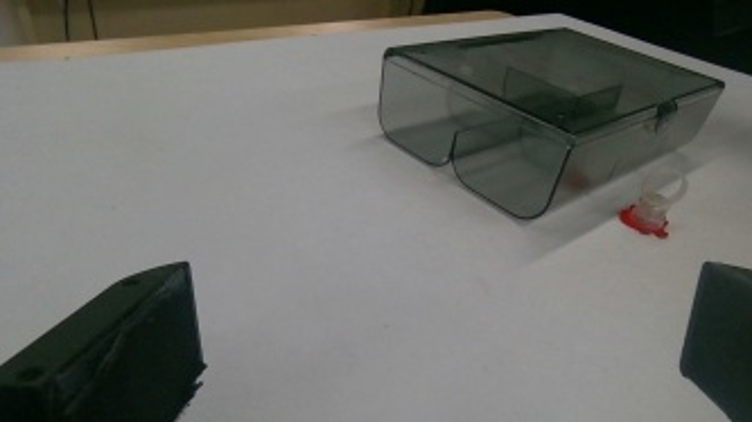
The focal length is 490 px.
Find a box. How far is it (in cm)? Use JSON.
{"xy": [520, 141], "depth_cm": 22.3}
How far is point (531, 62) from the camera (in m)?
0.350
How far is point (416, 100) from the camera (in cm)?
26.2
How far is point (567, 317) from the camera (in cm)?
19.4
